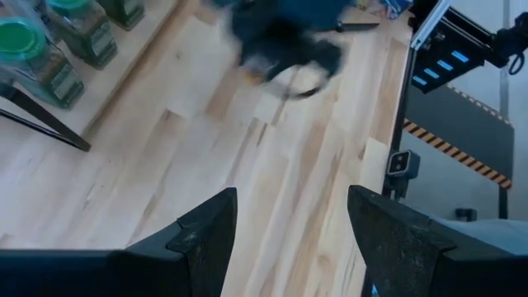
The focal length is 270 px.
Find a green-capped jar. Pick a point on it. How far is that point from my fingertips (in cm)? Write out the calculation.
Where the fingertips would meet: pixel (290, 197), depth ≈ 11.0 cm
Green-capped jar: pixel (35, 62), depth ≈ 24.2 cm
Ahead = object depth - fingertip depth = 24.2 - 11.0 = 13.2 cm
Right of the fingertips ≈ -22.1 cm
Down from the fingertips ≈ -10.0 cm
Distance = sqrt(ahead^2 + right^2 + down^2) = sqrt(13.2^2 + (-22.1)^2 + (-10.0)^2) = 27.6 cm
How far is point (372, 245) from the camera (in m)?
0.086
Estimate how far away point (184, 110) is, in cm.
42.4
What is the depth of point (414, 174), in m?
0.469
